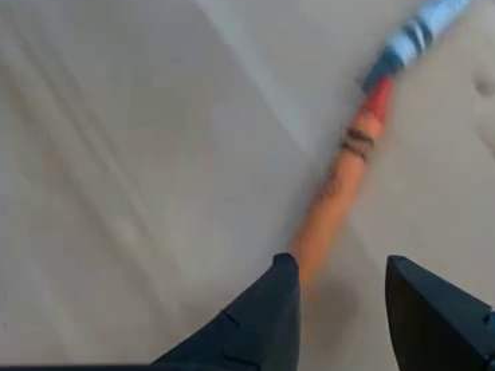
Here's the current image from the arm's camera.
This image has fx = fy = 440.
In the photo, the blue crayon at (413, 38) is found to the right of the gripper.
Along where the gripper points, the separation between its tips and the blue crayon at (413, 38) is 3.6 centimetres.
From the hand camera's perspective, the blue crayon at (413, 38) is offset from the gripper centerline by 5.6 centimetres up.
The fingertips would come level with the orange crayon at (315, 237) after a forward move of 1.3 centimetres.
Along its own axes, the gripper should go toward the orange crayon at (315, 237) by 0.8 centimetres left and 0.4 centimetres up.
